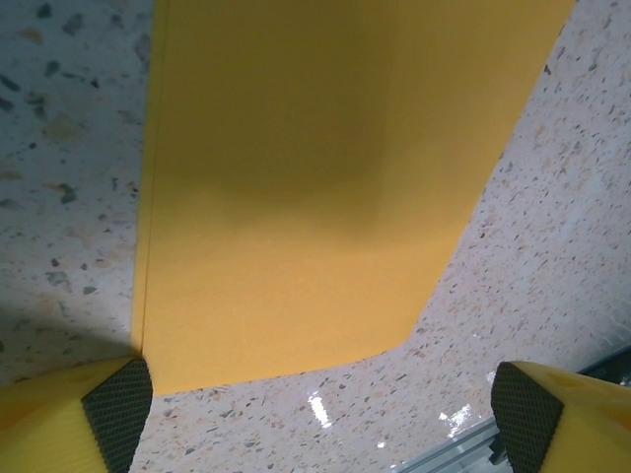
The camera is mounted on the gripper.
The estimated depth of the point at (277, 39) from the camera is 6.7cm.
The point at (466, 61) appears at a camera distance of 8.9cm.
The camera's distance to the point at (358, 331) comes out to 12.9cm.
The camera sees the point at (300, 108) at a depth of 7.6cm.
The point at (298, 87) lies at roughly 7.3cm from the camera.
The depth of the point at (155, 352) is 9.3cm.
